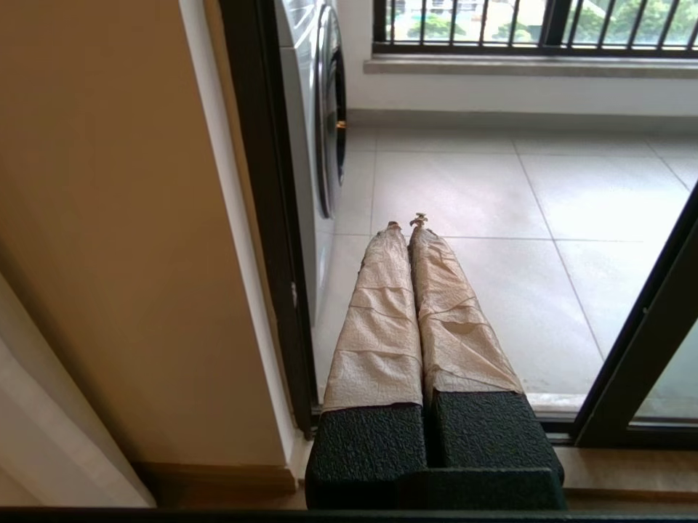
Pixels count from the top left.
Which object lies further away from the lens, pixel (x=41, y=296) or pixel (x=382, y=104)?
pixel (x=382, y=104)

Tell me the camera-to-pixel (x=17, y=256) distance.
57.1 centimetres

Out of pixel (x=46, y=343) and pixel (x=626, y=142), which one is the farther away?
pixel (x=626, y=142)

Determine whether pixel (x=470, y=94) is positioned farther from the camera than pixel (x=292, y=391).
yes

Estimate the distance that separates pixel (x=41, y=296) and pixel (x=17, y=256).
6.9 centimetres

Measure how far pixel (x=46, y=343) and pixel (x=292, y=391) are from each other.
40.6 centimetres

